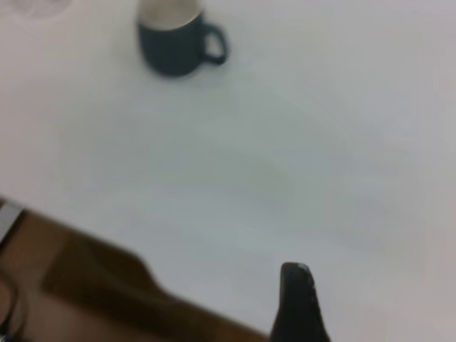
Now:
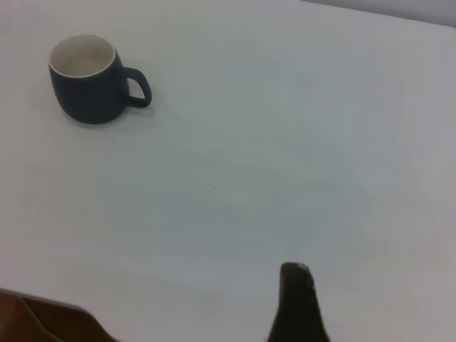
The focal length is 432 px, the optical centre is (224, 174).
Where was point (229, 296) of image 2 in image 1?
[278, 263]
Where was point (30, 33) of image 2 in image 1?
out of view
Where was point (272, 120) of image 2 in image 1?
[348, 93]
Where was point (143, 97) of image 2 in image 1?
[218, 54]
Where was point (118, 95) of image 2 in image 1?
[196, 50]
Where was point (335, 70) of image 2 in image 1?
[425, 47]
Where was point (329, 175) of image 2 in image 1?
[399, 159]
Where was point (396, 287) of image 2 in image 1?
[449, 283]
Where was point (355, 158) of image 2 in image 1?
[430, 145]
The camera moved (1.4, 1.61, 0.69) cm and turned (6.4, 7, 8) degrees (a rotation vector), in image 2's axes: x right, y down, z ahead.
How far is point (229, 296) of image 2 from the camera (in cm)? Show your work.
Match in image 1: (278, 263)
Lens distortion: small
Without the rotation = (278, 263) rotated by (-6.4, -7, -8) degrees = (241, 309)
Shift in y = 309 - 296 = 13 px
Pixels from centre = 309 - 174 = 135 px
Depth = (focal length * move down - pixels from centre * move ahead) / shift = (432 * 1.61 - 135 * 0.69) / 13 = (695.52 - 93.15) / 13 = 602.37 / 13 = 46.3 cm
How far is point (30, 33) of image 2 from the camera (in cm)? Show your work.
Match in image 1: out of view, so can't triangulate
Depth by eye ~ 68.5 cm
